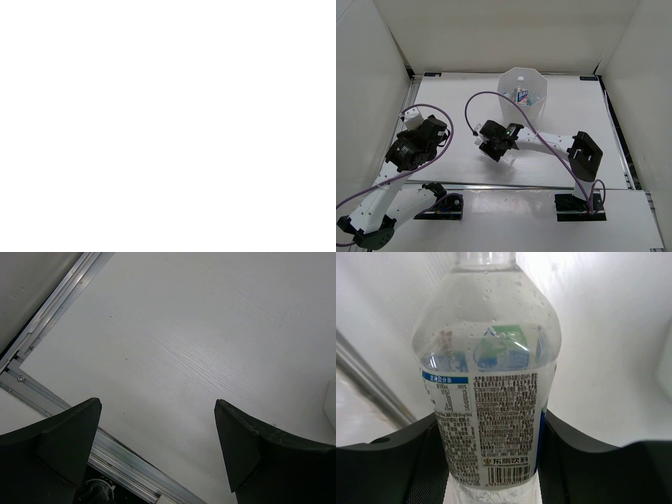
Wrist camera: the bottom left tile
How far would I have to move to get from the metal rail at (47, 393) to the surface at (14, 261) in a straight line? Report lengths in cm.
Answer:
Around 23.5 centimetres.
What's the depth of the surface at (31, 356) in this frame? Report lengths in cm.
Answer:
Around 39.2 centimetres.
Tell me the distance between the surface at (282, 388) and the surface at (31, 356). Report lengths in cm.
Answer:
Around 50.2 centimetres.
